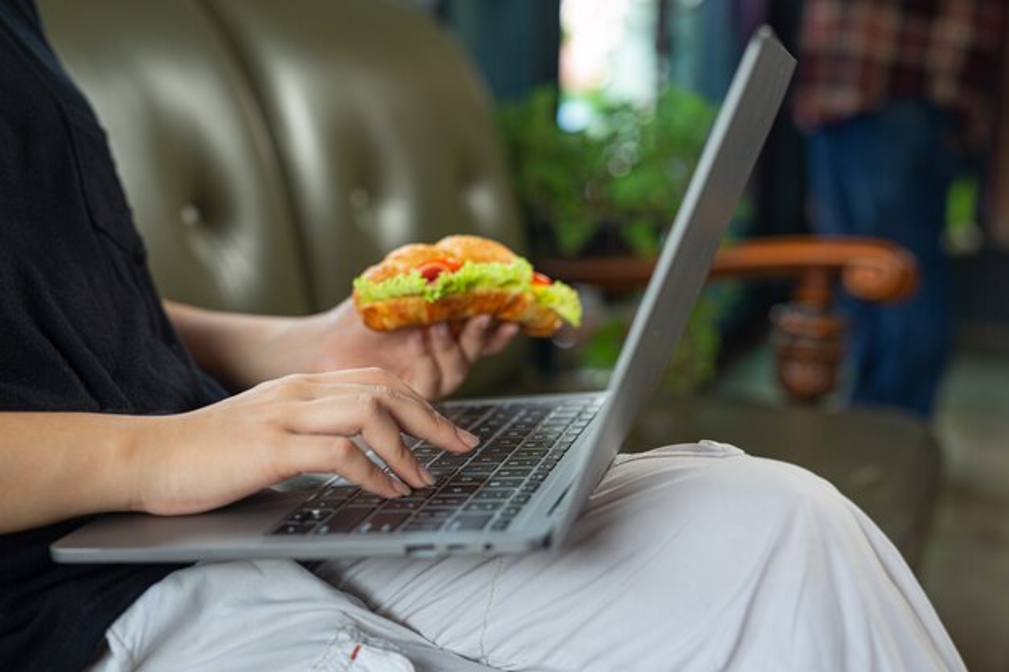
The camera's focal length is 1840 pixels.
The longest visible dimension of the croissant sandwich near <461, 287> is 133 millimeters.
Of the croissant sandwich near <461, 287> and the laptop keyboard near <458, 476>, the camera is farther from the croissant sandwich.
